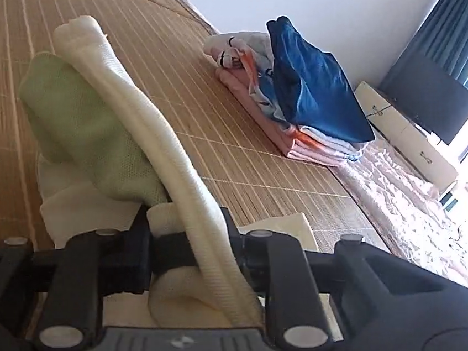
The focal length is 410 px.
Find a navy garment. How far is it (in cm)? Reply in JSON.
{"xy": [300, 78], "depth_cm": 53.7}
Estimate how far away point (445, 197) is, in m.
2.308
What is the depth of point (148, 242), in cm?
10.8
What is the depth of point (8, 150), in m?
0.288
